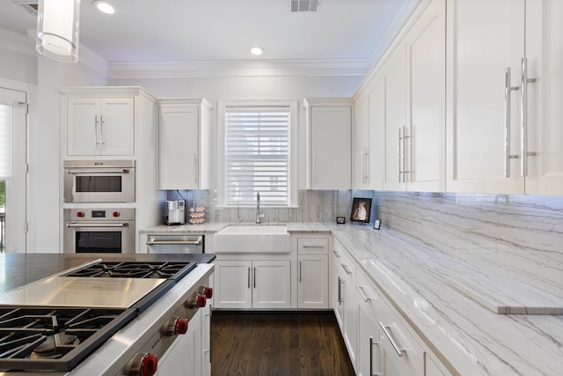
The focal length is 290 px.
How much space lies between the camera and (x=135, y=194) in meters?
2.85

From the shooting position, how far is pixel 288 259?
9.55 ft

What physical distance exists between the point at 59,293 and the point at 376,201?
114 inches

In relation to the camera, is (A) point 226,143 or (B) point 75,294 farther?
(A) point 226,143

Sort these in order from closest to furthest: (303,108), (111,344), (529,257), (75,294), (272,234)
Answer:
(111,344) < (75,294) < (529,257) < (272,234) < (303,108)

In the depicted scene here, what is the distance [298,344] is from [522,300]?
1841 mm

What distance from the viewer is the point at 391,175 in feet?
6.86

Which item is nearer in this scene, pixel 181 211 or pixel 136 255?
pixel 136 255

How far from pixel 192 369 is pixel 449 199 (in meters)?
1.75

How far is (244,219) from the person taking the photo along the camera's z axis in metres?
3.53

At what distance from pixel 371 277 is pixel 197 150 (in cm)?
239

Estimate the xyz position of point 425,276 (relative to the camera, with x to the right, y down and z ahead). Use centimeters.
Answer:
(68, 42, 137)

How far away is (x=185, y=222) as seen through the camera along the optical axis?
342 cm

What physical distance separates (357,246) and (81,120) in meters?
2.88

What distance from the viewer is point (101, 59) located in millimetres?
3381

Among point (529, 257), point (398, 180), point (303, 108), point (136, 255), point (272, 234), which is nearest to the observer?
point (529, 257)

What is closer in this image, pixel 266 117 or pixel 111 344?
pixel 111 344

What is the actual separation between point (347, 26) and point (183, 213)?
101 inches

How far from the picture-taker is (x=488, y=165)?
107 centimetres

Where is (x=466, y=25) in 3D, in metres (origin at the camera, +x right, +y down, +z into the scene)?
(0.77, -0.68, 1.21)

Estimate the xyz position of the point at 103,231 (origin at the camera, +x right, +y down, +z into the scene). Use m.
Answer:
(-1.75, 0.42, 2.86)

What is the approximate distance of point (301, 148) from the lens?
11.5 feet

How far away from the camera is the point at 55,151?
2.85 metres
